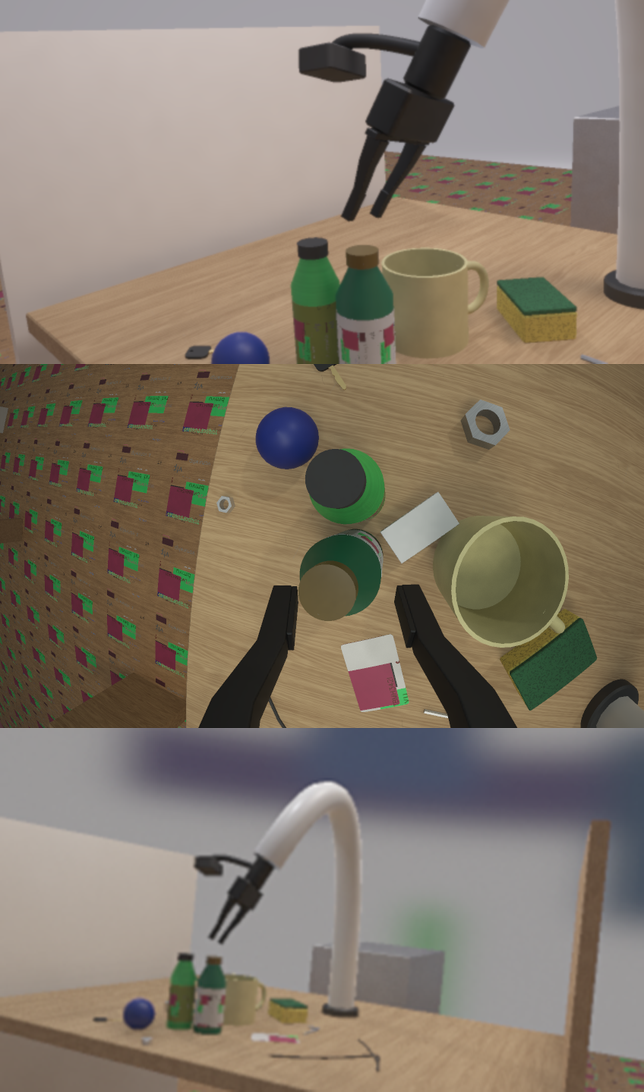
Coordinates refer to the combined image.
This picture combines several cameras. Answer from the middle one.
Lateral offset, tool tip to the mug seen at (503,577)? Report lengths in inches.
6.3 in to the right
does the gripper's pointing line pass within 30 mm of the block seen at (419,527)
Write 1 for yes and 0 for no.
0
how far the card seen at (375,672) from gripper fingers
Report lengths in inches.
8.2 in
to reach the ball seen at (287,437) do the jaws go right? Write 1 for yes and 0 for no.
0
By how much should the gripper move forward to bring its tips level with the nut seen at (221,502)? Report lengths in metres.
0.192 m
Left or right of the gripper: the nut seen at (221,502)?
left
